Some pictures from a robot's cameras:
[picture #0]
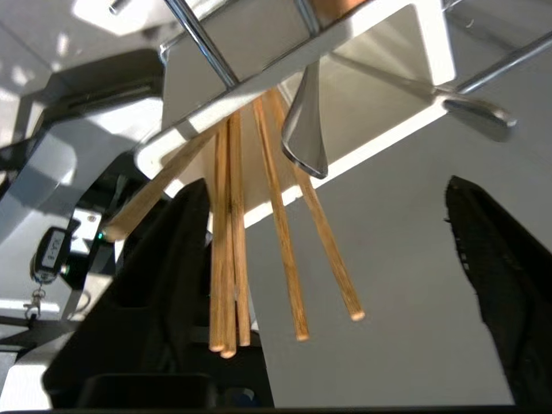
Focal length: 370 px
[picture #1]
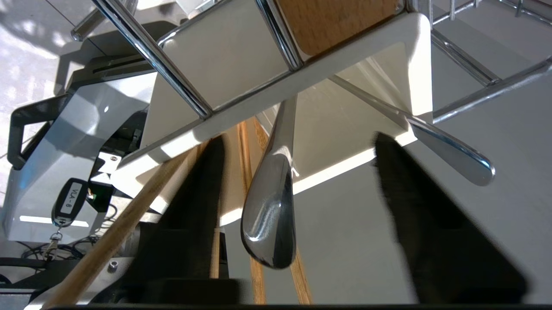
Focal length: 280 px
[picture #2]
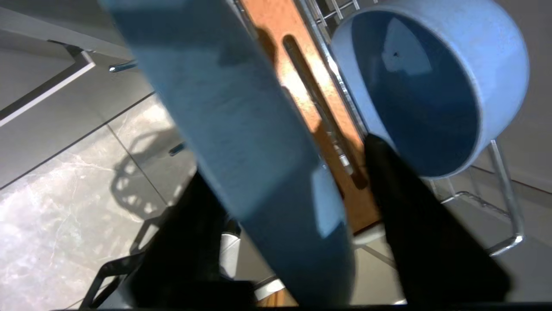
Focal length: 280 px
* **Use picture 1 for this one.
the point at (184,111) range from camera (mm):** 158
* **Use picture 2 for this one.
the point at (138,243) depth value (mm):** 827
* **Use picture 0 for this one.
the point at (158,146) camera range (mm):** 199
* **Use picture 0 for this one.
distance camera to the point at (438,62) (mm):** 188
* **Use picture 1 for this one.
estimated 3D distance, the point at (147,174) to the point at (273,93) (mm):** 78
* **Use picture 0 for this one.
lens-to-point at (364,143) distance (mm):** 219
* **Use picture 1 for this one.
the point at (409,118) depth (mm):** 147
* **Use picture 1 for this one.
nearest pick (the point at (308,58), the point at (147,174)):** point at (308,58)
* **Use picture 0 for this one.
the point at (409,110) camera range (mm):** 208
